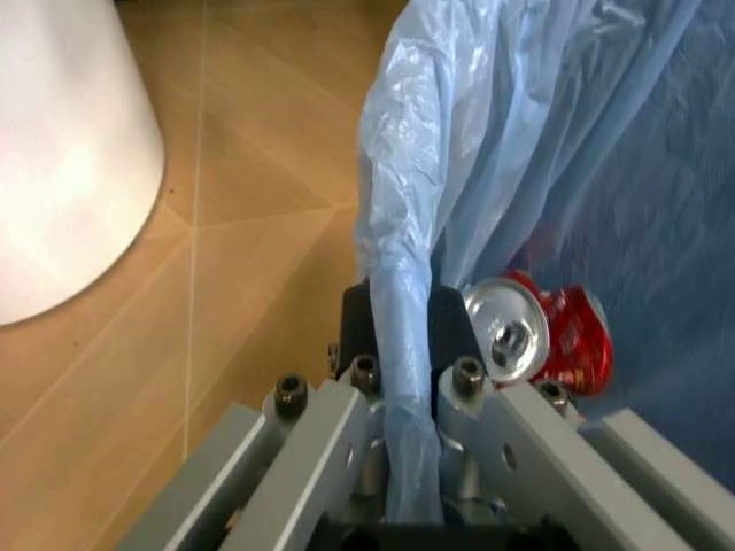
> The point at <370, 359> or the point at <657, 248>: which one is nearer the camera?
That's the point at <370, 359>.
> Depth check: is the crushed red can near <546, 333> in front of the point at <300, 33> from the camera's point of view?
yes
> Depth estimate for the point at <604, 107>, please. (Unit: millimeters)
Maybe 178 millimetres.
> what depth is the point at <554, 326> at
(Unit: millimeters)
About 219 millimetres from the camera.
